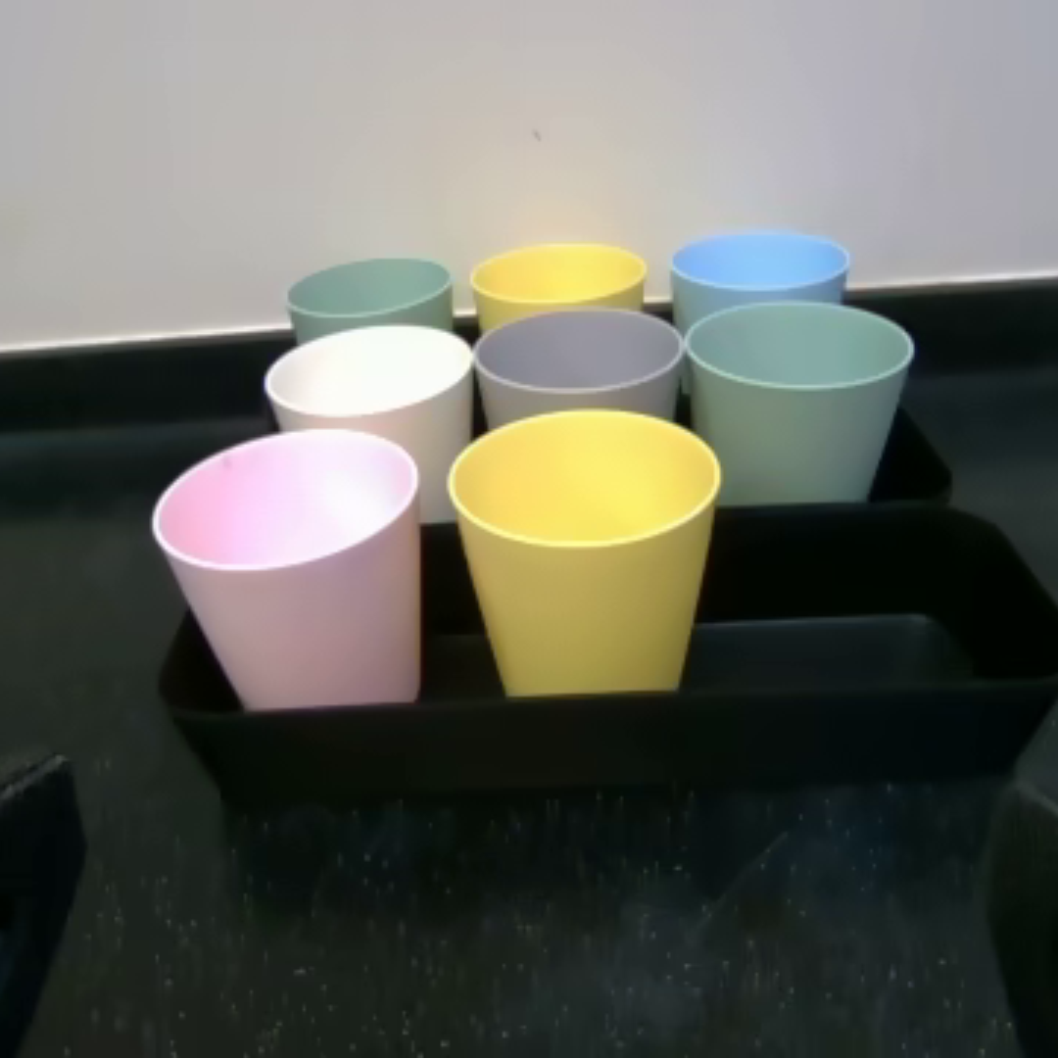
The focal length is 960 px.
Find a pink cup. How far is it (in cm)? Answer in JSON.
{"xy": [292, 565], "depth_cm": 24.2}
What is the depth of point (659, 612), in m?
0.266
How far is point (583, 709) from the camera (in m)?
0.263
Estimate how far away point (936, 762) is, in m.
0.273
